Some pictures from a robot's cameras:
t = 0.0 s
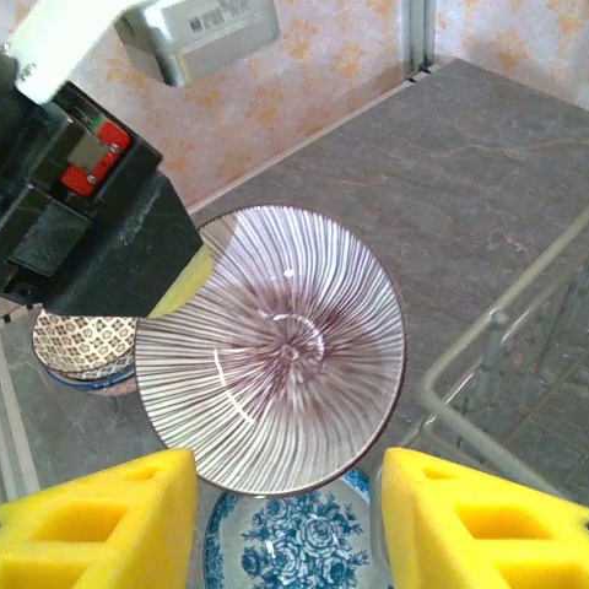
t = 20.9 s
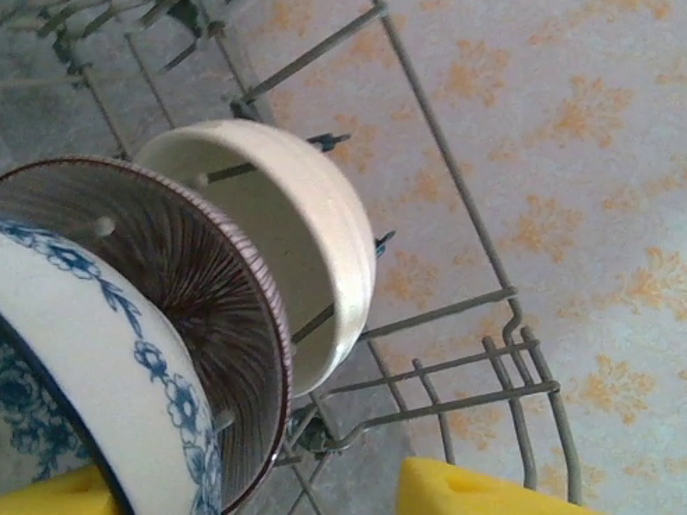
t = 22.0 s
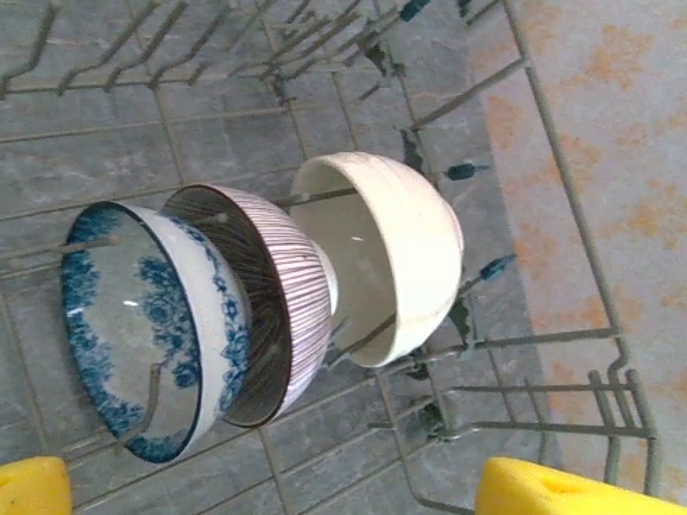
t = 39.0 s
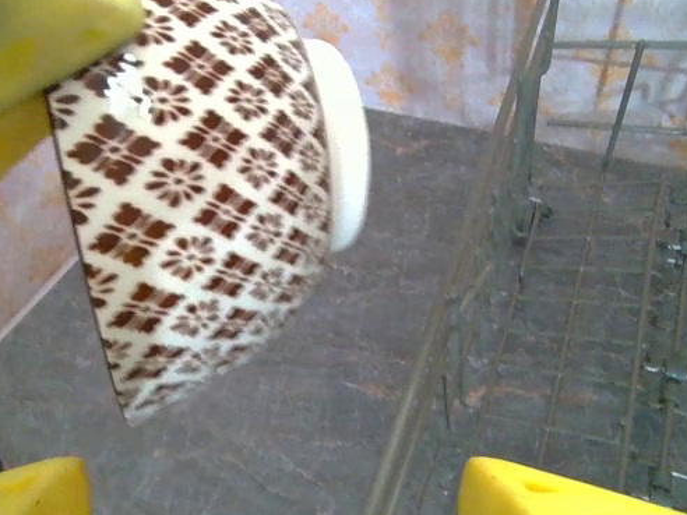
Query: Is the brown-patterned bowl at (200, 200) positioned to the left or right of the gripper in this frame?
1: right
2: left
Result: 2
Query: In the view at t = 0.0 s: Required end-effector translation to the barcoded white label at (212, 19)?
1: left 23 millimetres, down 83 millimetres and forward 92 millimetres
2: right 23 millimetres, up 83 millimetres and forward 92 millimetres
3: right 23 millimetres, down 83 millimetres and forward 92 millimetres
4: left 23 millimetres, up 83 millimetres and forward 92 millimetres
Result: 4
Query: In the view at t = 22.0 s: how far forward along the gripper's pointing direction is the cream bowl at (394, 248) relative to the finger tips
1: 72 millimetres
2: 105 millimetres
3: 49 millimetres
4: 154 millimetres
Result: 4
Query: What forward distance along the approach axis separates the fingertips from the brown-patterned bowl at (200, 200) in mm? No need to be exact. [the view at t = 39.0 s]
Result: 14 millimetres
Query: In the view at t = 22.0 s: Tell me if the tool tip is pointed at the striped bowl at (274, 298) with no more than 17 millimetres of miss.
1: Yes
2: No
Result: 2
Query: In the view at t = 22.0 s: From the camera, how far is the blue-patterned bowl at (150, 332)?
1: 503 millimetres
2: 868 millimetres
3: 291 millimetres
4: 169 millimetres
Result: 3
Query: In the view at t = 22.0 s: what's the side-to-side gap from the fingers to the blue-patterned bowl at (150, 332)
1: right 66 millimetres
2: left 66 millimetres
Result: 2
